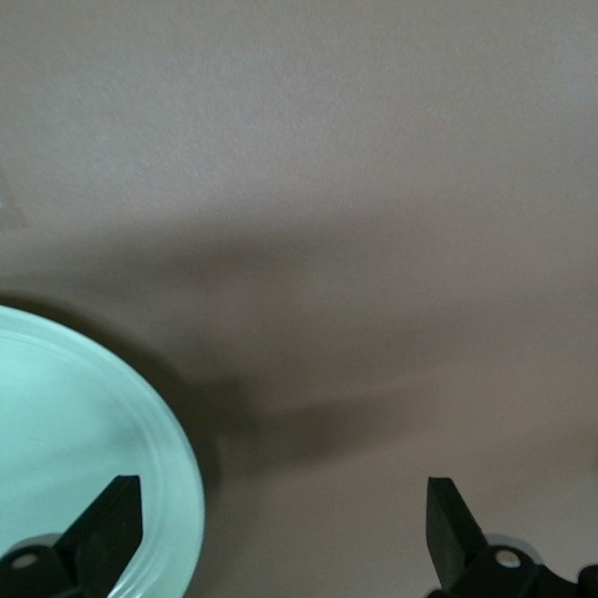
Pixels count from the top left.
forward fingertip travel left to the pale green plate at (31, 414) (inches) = 1.8
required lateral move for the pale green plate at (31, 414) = left
